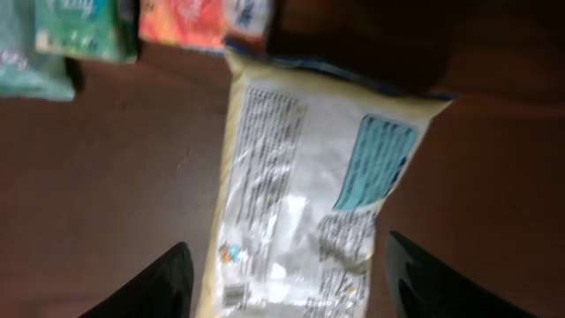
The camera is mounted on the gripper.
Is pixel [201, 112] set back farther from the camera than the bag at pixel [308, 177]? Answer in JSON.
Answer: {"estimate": true}
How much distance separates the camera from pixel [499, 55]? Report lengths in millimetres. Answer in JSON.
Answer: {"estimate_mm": 181}
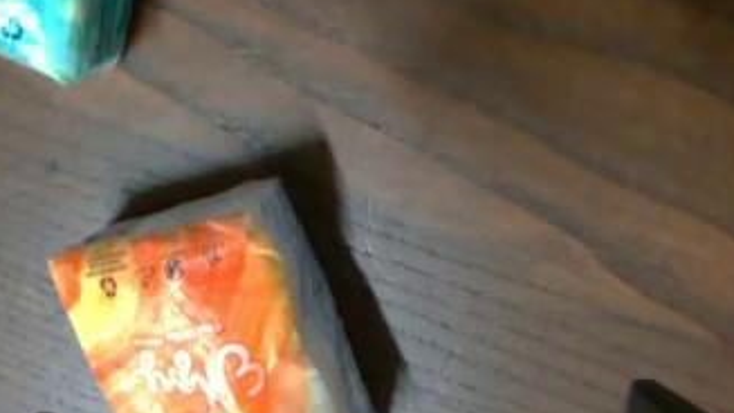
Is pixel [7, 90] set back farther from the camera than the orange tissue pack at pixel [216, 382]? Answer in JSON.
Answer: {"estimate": true}
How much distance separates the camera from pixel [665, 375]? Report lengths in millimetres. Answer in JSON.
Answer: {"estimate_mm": 173}
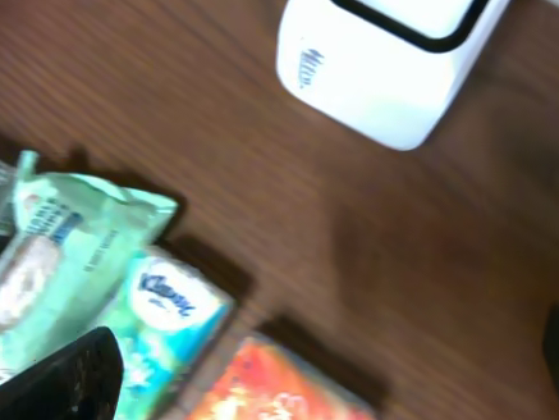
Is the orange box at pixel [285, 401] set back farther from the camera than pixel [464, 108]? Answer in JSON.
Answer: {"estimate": false}
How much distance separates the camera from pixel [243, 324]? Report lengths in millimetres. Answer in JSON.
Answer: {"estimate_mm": 218}
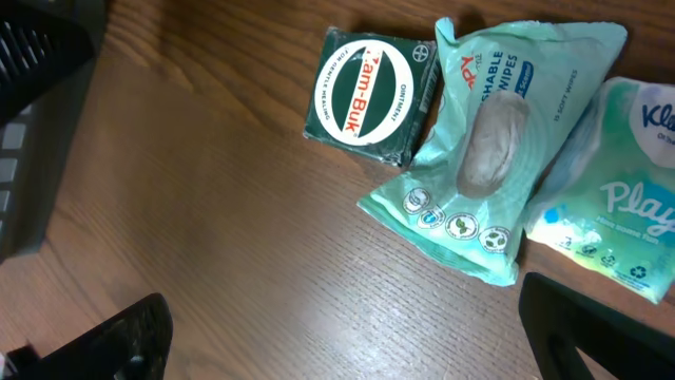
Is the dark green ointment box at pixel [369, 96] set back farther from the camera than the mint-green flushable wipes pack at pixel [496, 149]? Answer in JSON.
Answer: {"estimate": true}
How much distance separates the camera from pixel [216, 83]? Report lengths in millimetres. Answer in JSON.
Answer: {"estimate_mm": 265}
